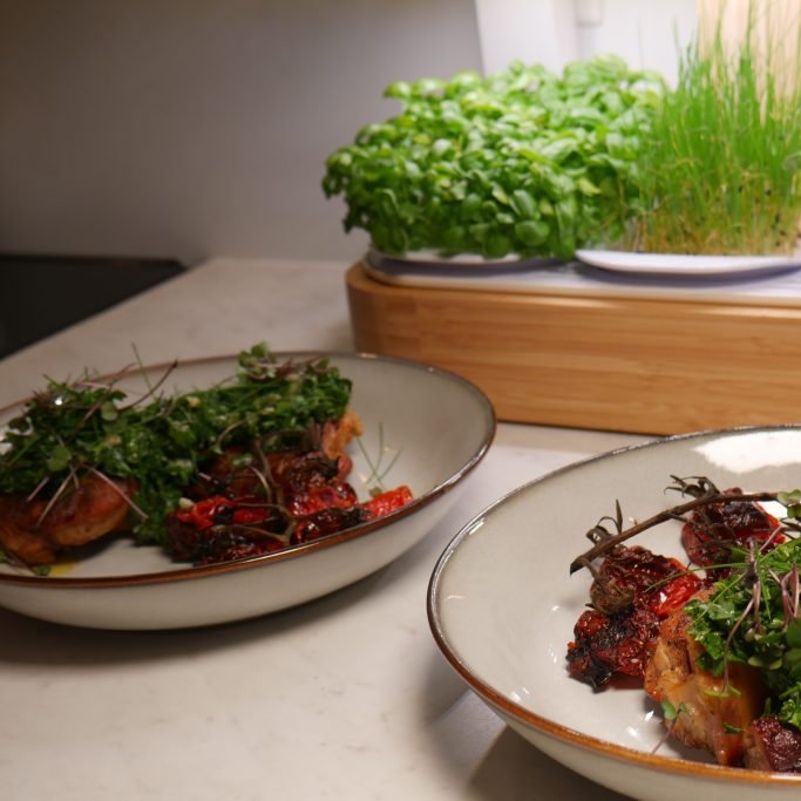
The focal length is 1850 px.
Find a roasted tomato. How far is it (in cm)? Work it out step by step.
Location: (730, 531)
Edge pixels: (684, 542), (779, 520)
Size in the image = sqrt((779 - 684)^2 + (542 - 520)^2) = 98 px
Real size: about 3.4 cm
Distance = focal length * real size / size in the image = 1850 * 3.4 / 98 = 64.2 cm
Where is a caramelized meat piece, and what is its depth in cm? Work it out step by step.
Location: (703, 694)
Edge pixels: (659, 628), (745, 749)
Size in the image = sqrt((745 - 659)^2 + (749 - 628)^2) = 148 px
Real size: about 4.6 cm
Distance = focal length * real size / size in the image = 1850 * 4.6 / 148 = 57.5 cm
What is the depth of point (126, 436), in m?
0.72
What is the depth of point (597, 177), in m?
0.83
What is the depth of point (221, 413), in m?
0.75
